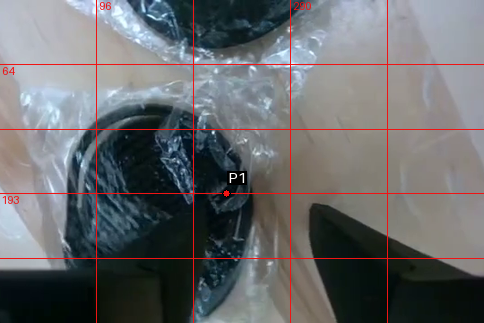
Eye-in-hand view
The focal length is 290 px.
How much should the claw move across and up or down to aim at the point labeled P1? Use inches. Left 0.5 in / up 0.5 in.
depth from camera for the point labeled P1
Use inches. About 3.8 in.
